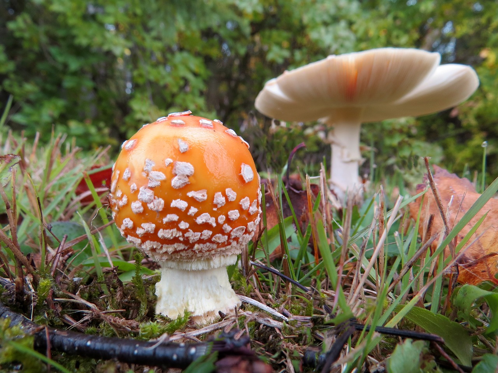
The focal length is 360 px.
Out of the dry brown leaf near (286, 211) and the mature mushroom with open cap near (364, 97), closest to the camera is the dry brown leaf.
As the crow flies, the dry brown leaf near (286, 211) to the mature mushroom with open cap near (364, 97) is 12.1 centimetres.
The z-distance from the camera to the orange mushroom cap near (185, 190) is 13.2 centimetres.
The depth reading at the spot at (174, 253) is 14.0 centimetres.
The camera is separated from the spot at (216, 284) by 15.5 centimetres.
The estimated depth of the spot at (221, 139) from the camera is 14.2 centimetres.
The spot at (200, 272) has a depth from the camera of 15.5 centimetres.
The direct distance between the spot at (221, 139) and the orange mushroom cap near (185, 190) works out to 2.6 centimetres.
